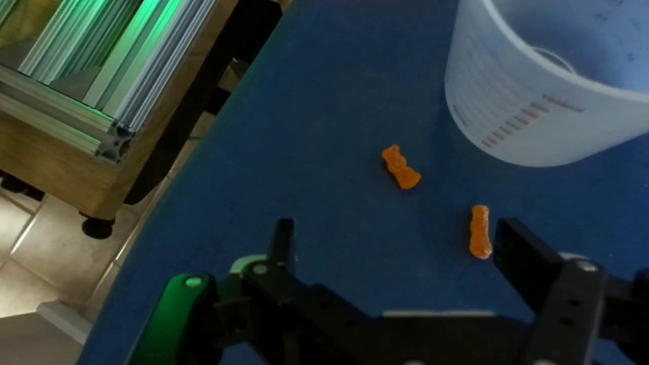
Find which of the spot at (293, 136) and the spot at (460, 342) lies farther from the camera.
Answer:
The spot at (293, 136), by depth.
